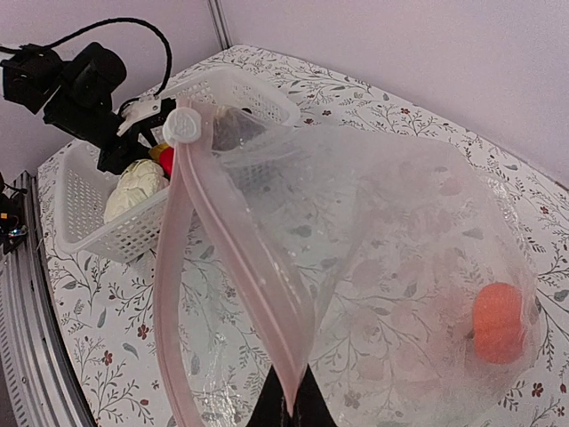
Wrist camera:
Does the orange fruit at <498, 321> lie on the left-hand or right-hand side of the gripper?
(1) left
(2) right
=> 2
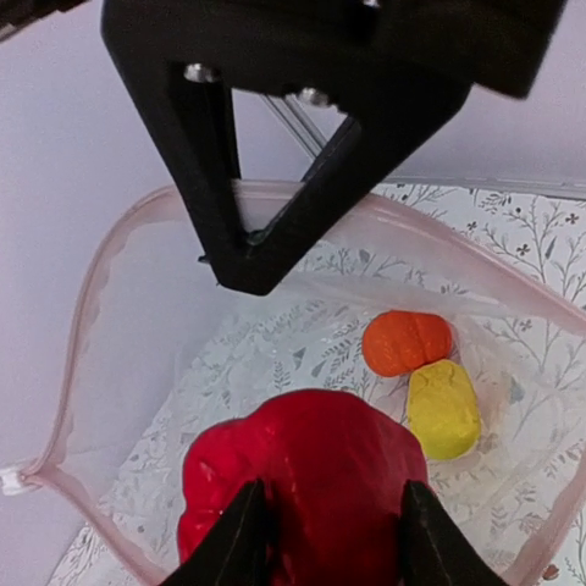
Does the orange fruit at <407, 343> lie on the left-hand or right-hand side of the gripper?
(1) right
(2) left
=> 1
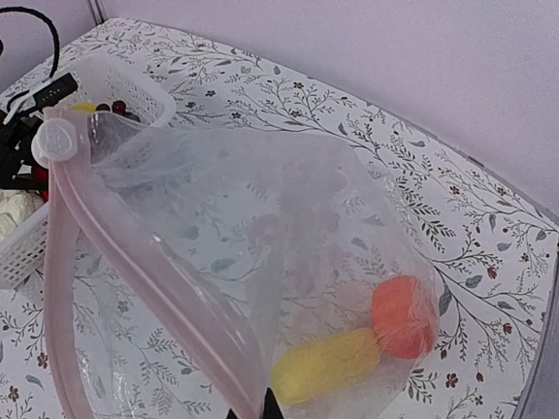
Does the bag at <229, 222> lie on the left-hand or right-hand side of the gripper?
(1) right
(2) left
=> 2
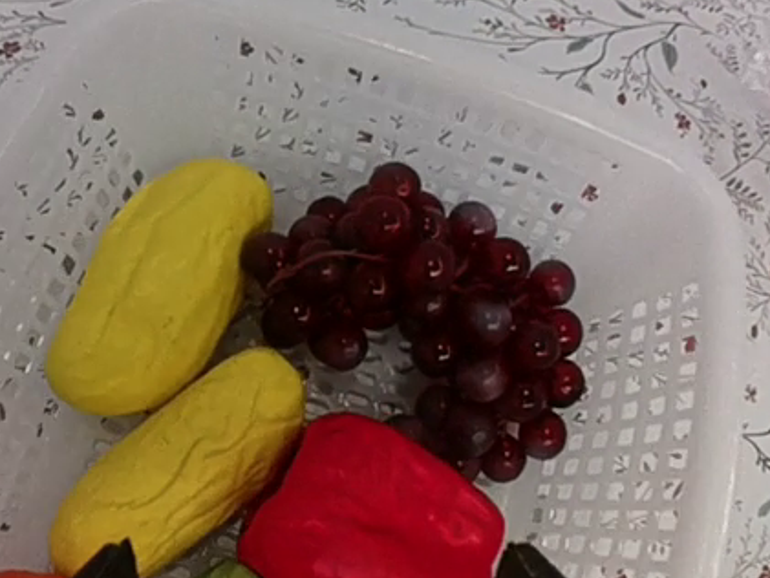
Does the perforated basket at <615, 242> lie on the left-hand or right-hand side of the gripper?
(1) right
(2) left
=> 1
